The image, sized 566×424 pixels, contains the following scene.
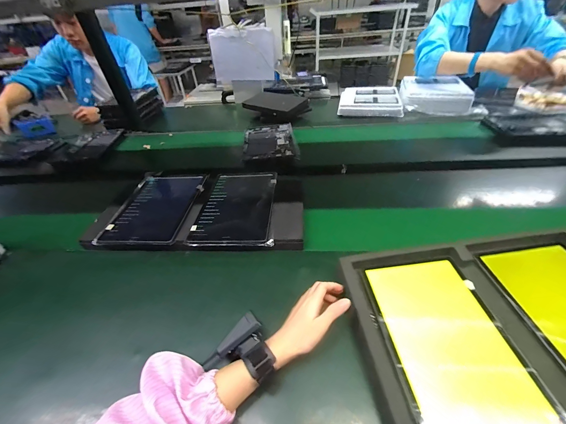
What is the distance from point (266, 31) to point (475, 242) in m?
1.15

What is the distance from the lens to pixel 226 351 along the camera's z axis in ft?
1.14

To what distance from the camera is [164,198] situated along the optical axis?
617 mm

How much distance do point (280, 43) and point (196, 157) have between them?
29.43 inches

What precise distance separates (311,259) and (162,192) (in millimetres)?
413

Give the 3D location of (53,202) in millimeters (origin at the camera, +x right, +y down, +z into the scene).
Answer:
(-877, -35, 956)

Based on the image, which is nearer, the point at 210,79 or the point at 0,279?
the point at 0,279

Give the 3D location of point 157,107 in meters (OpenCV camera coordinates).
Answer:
(-0.595, -0.494, 1.184)

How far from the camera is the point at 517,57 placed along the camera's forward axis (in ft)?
2.60

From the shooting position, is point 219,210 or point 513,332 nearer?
point 513,332

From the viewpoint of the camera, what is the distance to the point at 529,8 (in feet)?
3.20

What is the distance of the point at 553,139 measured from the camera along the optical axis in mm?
782

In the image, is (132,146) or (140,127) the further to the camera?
(140,127)

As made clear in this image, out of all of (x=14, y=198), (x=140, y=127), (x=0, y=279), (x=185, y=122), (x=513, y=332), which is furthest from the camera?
(x=185, y=122)

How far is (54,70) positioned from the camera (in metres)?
1.24

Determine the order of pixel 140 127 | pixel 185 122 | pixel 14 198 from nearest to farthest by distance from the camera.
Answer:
pixel 14 198
pixel 140 127
pixel 185 122

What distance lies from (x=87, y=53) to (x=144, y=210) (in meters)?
1.20

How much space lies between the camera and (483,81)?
45.85 inches

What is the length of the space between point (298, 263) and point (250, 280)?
11.0cm

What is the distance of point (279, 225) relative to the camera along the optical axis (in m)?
0.53

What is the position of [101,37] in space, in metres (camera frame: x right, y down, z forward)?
(-0.599, -0.576, 0.825)

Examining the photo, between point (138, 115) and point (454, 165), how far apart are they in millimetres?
1198

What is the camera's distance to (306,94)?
129.6 cm
